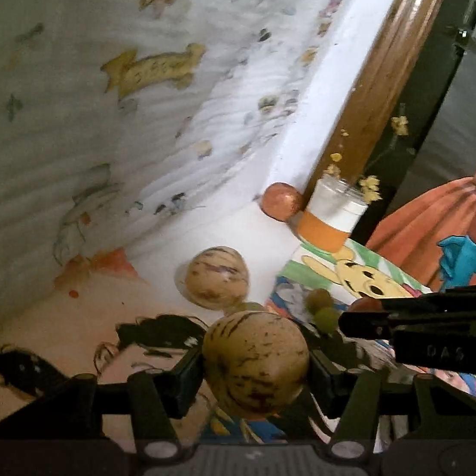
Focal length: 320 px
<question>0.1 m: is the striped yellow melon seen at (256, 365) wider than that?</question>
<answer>nope</answer>
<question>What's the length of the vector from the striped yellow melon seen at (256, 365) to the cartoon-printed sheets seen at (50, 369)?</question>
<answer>approx. 0.122 m</answer>
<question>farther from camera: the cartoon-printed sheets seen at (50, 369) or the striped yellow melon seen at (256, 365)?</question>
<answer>the cartoon-printed sheets</answer>
